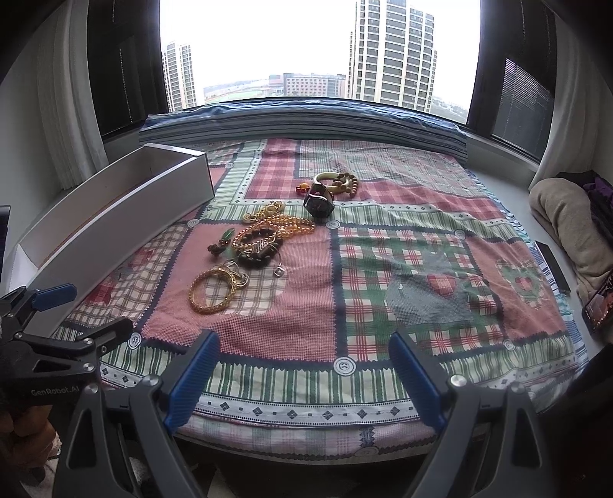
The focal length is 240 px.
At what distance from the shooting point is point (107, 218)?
0.883 ft

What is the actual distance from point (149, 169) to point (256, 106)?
39.6 centimetres

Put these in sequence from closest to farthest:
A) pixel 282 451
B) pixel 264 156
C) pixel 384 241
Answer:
pixel 282 451, pixel 384 241, pixel 264 156

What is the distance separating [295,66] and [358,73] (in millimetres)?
234

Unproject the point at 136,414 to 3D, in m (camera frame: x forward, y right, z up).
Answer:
(0.050, -0.053, -0.048)

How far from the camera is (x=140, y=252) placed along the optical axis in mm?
341

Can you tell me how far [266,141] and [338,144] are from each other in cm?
21.9

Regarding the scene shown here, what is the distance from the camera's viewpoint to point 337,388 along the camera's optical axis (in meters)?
0.21

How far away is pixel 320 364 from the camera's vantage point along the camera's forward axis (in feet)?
0.75

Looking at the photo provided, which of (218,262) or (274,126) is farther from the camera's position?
(274,126)

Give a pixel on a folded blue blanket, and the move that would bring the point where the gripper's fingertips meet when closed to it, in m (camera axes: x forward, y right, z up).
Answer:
(303, 123), offset (0.515, 0.001, 0.481)

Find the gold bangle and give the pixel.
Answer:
(212, 293)

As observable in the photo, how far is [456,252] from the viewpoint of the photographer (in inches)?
13.57

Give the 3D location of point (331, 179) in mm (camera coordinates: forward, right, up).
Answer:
(498, 63, 191)

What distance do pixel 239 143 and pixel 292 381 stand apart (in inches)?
27.16

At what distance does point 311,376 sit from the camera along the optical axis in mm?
219

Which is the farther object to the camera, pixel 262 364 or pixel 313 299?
pixel 313 299

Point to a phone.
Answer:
(598, 303)

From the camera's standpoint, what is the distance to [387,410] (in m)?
0.19

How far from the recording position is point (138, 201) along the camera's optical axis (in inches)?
12.17
